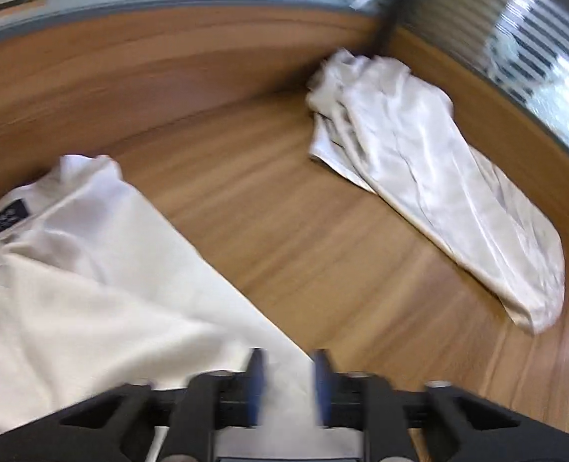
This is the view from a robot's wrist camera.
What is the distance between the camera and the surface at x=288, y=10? 37 centimetres
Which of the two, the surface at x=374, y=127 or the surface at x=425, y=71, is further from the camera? the surface at x=425, y=71
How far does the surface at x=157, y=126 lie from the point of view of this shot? 34 centimetres
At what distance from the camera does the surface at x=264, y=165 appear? 36 centimetres
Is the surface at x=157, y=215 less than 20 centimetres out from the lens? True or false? false
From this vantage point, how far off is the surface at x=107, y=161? 27 centimetres
